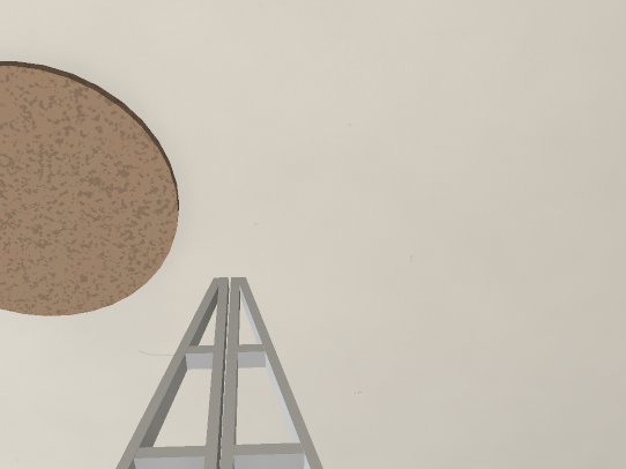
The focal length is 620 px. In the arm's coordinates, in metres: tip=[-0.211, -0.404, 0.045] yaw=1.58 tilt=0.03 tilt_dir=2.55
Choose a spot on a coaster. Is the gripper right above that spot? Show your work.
Coaster: at (35, 190)
Going straight down, the gripper lands at: (232, 185)
Gap right in the picture: about -0.064 m
Gap up in the picture: about 0.004 m
Picture right, in the arm's axes = (cos(yaw), sin(yaw)) = (cos(1.58), sin(1.58)) = (-0.009, 1.000)
Picture up, in the arm's axes = (-sin(yaw), cos(yaw)) = (-1.000, -0.009)
Move = gap right * picture right + gap up * picture up = -0.064 * (-0.009, 1.000) + 0.004 * (-1.000, -0.009) = (-0.003, -0.064) m
Target = tip + move = (-0.211, -0.404) + (-0.003, -0.064) = (-0.214, -0.468) m
Distance to move = sqrt((-0.003)^2 + (-0.064)^2) = 0.064 m
Lined up (within 0.02 m)? 0.064 >= 0.02, so no
